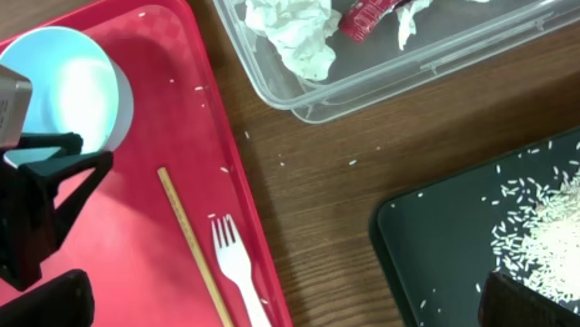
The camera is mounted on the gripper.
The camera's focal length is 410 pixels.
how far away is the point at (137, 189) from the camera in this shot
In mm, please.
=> 353 mm
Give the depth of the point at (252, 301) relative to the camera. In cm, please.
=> 33.3 cm
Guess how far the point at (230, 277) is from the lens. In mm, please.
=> 335 mm
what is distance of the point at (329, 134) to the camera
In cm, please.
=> 33.0 cm
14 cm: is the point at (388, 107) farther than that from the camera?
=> yes
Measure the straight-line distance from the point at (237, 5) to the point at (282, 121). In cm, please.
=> 9.8 cm
